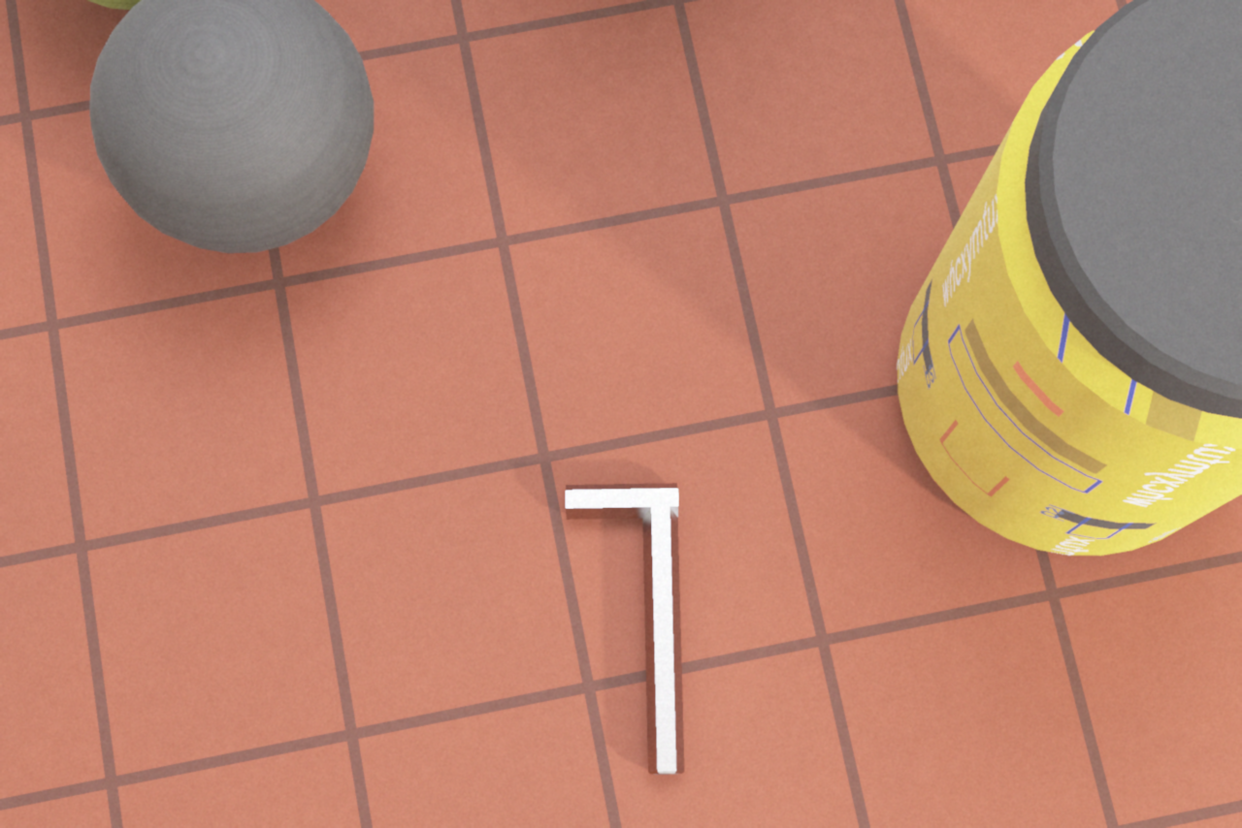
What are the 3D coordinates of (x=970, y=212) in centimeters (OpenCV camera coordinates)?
(7.1, -4.1, 35.9)

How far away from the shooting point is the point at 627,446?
444mm

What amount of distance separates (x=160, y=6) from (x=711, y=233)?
14.6 cm

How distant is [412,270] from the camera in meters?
0.455

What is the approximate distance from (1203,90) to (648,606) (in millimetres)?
182

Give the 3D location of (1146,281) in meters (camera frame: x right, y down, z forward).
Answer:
(0.090, -0.023, 0.305)

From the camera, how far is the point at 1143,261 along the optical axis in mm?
305

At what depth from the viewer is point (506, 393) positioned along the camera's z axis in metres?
0.447

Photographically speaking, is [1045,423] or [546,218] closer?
[1045,423]

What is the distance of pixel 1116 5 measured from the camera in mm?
474

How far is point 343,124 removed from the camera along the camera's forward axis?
413mm

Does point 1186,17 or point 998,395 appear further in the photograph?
point 998,395

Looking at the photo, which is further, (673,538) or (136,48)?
(673,538)

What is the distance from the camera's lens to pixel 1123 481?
356 mm

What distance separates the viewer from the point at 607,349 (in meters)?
0.450

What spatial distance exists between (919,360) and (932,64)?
0.099 meters
